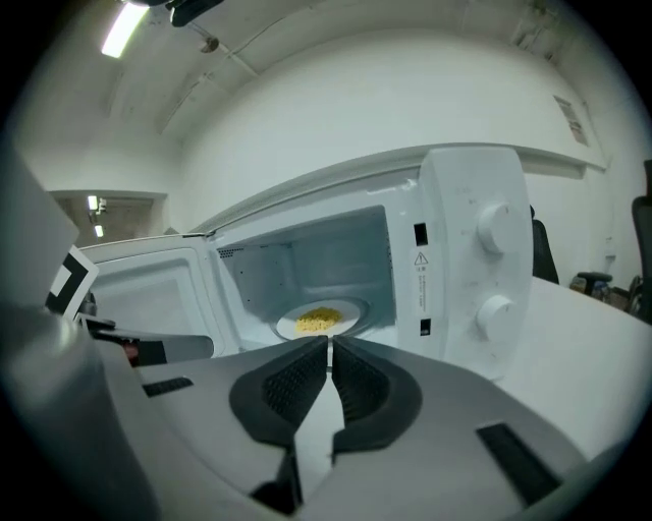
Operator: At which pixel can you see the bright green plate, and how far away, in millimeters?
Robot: bright green plate not visible
Operator: How much farther from the viewer is the point at 384,288 than the plate located at 321,319, in millimeters? Roughly is fine.
Robot: about 136 millimetres
